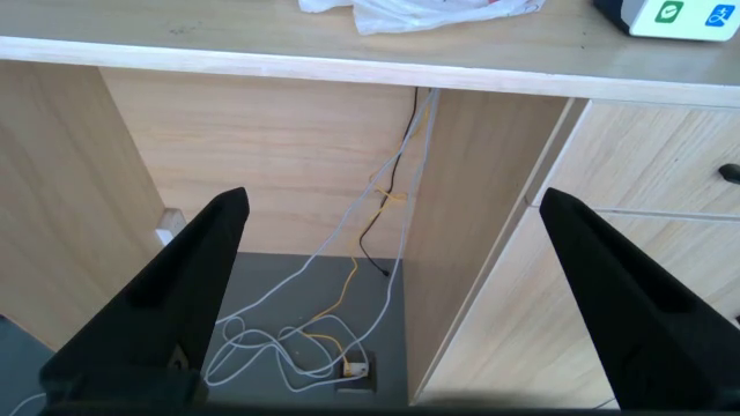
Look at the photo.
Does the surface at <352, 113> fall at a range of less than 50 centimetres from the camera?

No.

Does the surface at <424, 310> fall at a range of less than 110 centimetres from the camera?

Yes.

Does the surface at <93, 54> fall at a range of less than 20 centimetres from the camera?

No.

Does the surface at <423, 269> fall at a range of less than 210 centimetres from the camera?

Yes.

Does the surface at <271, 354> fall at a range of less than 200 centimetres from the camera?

Yes.

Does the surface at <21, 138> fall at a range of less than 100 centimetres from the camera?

Yes.

